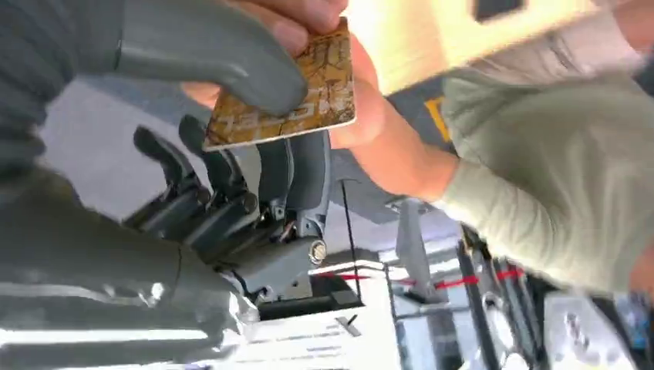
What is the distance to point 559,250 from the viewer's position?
1.766 feet

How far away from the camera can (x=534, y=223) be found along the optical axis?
521 millimetres

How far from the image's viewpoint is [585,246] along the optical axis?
53.8 cm

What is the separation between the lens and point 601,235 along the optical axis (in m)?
0.535

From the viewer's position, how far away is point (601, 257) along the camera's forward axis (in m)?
0.536

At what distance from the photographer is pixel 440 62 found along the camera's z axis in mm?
493

